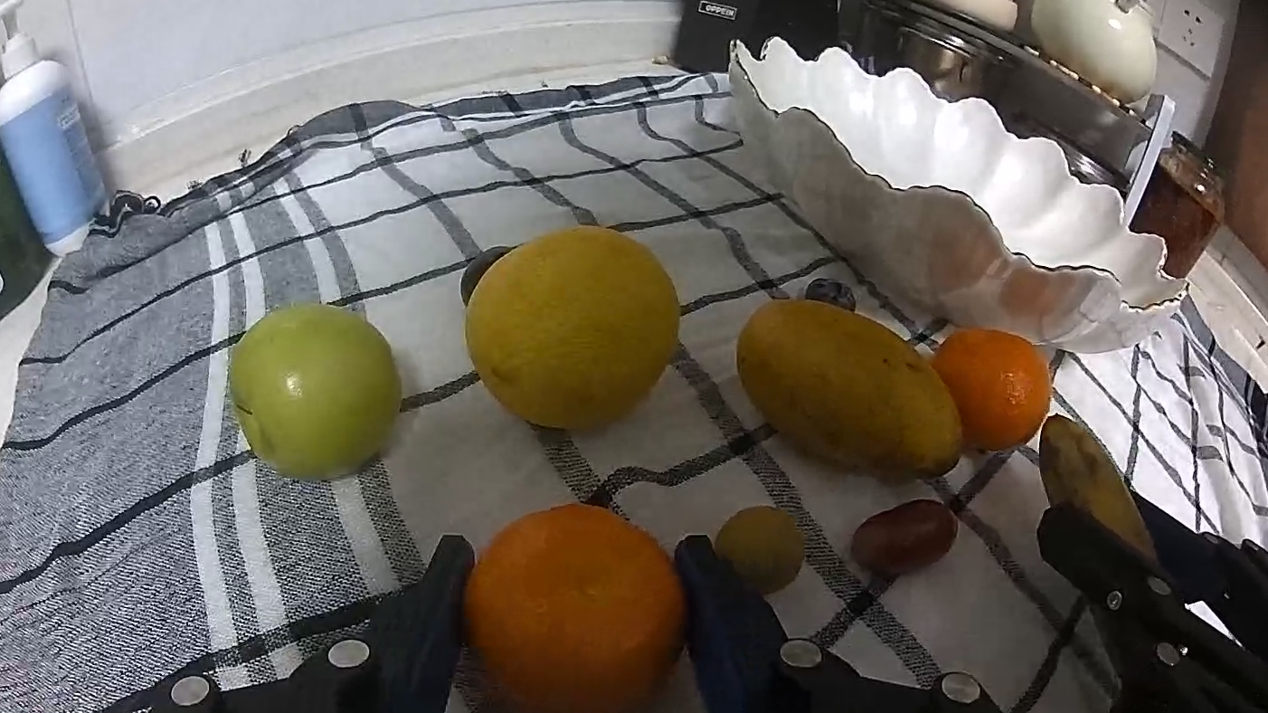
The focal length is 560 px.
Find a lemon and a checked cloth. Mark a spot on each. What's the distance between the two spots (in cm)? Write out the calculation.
Lemon: at (572, 326), depth ≈ 13.3 cm
Checked cloth: at (139, 554), depth ≈ 12.7 cm
Gap across the image ≈ 14.6 cm
Depth gap = 13.3 - 12.7 = 0.6 cm
Distance = √(gap across the image² + depth gap²) = √(14.6² + 0.6²) = 14.6 cm
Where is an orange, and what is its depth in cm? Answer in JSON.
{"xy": [572, 599], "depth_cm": 9.0}
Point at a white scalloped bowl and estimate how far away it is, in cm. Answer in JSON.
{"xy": [974, 223], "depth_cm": 13.8}
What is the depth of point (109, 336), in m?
0.19
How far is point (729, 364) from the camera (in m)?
0.18
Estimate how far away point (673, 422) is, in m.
0.17
